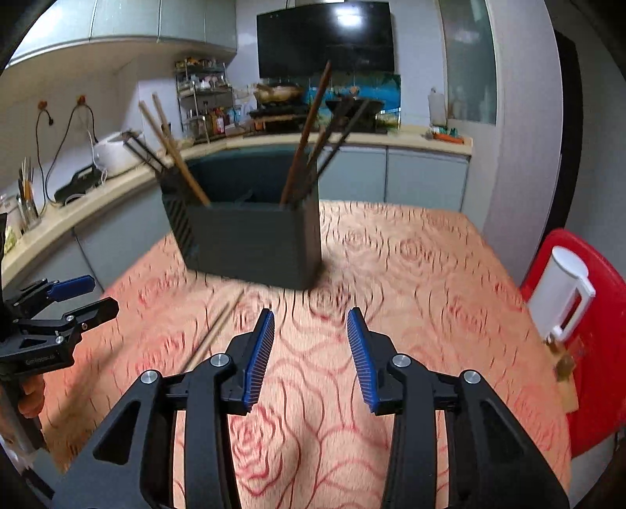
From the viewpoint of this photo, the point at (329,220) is 462 millimetres away.
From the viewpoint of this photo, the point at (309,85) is 1298 millimetres away.
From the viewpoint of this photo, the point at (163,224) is 817 millimetres away.
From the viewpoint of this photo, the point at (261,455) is 138 millimetres away.
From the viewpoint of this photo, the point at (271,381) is 198 millimetres away.
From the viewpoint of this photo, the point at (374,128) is 1125 millimetres away.
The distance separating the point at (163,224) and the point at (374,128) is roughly 1119 millimetres.
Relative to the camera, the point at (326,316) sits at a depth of 265 millimetres.
